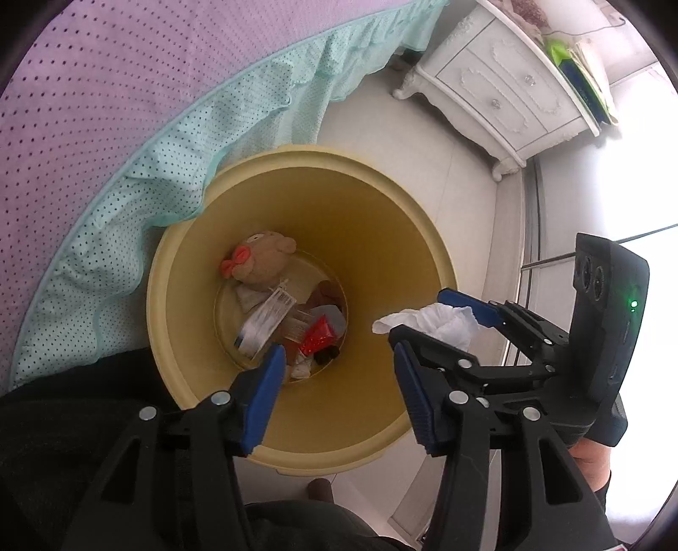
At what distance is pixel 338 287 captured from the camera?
481 mm

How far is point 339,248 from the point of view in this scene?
39.9 centimetres

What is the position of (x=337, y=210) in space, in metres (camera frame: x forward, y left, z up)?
(0.307, 0.005, 0.088)

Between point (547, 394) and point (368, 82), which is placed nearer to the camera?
point (547, 394)

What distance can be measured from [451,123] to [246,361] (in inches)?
33.50

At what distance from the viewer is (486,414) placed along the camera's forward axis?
0.207ft

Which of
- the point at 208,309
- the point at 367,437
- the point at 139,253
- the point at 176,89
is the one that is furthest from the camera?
the point at 208,309

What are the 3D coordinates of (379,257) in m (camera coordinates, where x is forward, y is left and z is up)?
(0.343, -0.051, 0.034)

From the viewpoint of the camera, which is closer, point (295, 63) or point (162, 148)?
point (162, 148)

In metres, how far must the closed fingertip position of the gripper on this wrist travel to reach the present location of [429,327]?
0.060

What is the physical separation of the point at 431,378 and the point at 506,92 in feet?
2.621

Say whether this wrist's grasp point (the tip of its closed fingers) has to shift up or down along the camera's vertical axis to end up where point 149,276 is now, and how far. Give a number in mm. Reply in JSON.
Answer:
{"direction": "up", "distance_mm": 39}

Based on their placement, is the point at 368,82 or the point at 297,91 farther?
the point at 368,82

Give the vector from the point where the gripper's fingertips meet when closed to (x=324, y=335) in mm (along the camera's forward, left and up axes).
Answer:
(275, 26, -48)

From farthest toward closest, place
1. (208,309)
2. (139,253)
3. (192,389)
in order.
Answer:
(208,309) > (192,389) > (139,253)

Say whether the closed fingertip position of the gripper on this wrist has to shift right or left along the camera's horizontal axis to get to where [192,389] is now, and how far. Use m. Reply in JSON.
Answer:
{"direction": "left", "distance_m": 0.115}

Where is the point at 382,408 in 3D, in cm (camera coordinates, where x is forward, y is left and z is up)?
(25.3, -4.5, -13.4)

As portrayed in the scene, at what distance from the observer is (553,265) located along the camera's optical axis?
48.9cm

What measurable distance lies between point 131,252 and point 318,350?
325 mm

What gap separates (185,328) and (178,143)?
0.174m

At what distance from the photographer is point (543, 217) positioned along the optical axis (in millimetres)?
577

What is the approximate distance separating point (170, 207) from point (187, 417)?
0.134m

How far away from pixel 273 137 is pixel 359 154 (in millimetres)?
378

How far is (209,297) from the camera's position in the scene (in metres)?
0.341

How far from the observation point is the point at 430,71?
0.528 m

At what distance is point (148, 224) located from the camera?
14.6cm

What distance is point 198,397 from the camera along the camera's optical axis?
0.169m
